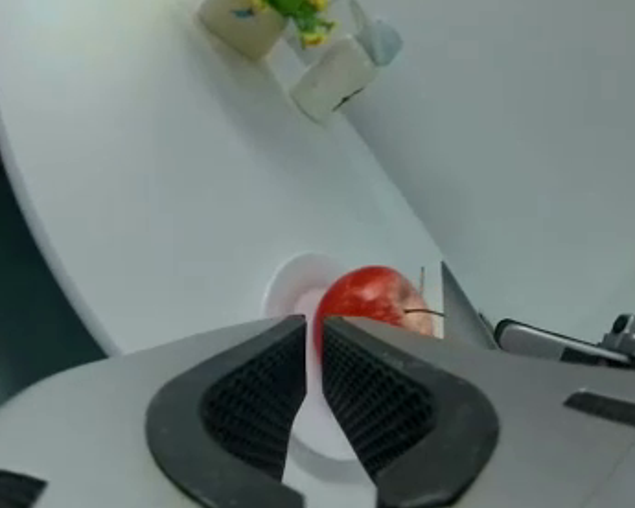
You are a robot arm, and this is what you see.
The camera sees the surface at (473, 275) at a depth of 84.2 cm.
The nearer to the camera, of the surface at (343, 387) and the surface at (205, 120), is the surface at (343, 387).
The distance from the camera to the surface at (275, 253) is 21.3 cm.
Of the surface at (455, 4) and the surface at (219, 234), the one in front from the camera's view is the surface at (219, 234).
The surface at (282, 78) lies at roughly 38.3 cm from the camera.
